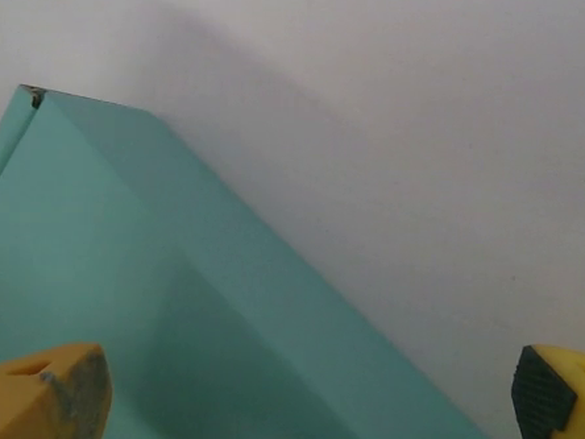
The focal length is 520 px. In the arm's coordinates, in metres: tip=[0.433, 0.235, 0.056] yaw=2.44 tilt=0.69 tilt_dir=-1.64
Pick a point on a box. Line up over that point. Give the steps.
Box: pixel (146, 326)
Spot straight below the gripper: (312, 375)
Gap right in the image ≈ -0.035 m
Gap up in the image ≈ 0.006 m
Image right, in the arm's axes = (cos(yaw), sin(yaw)) = (cos(2.44), sin(2.44)) = (-0.764, 0.645)
Image up, in the arm's axes = (-sin(yaw), cos(yaw)) = (-0.645, -0.764)
Move = gap right * image right + gap up * image up = -0.035 * (-0.764, 0.645) + 0.006 * (-0.645, -0.764) = (0.023, -0.027) m
New position = tip + move = (0.433, 0.235) + (0.023, -0.027) = (0.456, 0.208) m
Distance to move = sqrt(0.023^2 + (-0.027)^2) = 0.035 m
Already lined up (within 0.02 m)? 0.035 >= 0.02, so no
